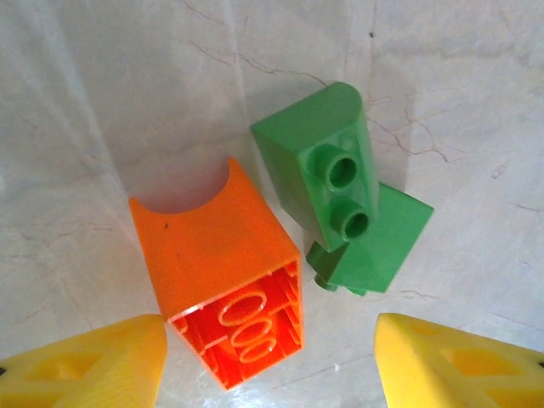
- If the green brick at pixel (314, 144) slid into the orange lego at pixel (223, 261), which way would the orange lego at pixel (223, 261) get knocked from the camera's view, right or left?
- Left
- To tow the orange lego at pixel (223, 261) over to the green brick at pixel (314, 144), which way should the robot drag it, right or left?
- Right
